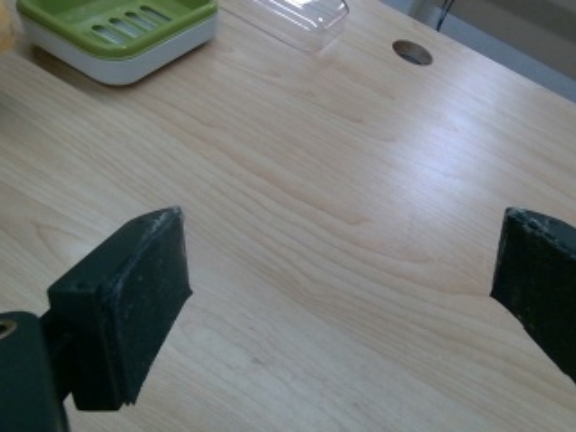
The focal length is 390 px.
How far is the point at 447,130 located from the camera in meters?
0.364

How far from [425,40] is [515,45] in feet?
3.598

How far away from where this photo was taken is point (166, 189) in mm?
257

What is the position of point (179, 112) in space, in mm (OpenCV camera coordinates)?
(-81, -78, 300)

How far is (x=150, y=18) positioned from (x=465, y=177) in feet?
0.996

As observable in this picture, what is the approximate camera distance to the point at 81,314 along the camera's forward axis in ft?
0.217

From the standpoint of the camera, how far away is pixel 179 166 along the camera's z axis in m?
0.271

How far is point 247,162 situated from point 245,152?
11 millimetres

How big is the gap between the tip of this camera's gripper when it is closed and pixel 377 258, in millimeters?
156

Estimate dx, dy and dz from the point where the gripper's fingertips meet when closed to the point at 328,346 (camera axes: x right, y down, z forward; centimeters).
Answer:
(0.5, 6.7, 10.8)

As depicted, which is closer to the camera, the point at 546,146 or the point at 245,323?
the point at 245,323

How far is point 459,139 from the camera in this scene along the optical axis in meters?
0.359

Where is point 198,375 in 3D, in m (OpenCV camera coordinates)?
(-0.044, 0.079, 0.199)

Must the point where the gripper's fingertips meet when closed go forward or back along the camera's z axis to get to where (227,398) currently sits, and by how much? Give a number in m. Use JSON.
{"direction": "forward", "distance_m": 0.083}

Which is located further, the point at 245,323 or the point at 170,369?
the point at 245,323

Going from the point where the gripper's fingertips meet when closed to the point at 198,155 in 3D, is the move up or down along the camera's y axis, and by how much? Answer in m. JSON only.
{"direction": "up", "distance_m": 0.049}

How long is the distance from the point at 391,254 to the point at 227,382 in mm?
133

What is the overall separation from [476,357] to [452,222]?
105 mm

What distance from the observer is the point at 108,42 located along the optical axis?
1.028ft

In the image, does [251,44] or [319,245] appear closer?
[319,245]

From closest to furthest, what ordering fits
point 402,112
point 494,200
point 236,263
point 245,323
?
point 245,323 → point 236,263 → point 494,200 → point 402,112

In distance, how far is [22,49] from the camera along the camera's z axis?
30.5 centimetres

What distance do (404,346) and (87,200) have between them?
0.676 feet

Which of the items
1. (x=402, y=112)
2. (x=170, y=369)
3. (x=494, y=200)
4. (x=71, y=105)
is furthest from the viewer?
(x=402, y=112)

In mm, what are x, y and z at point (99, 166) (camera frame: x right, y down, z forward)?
(-118, -31, 257)

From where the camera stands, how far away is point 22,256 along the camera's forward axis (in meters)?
0.214

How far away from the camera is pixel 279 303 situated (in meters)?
0.229
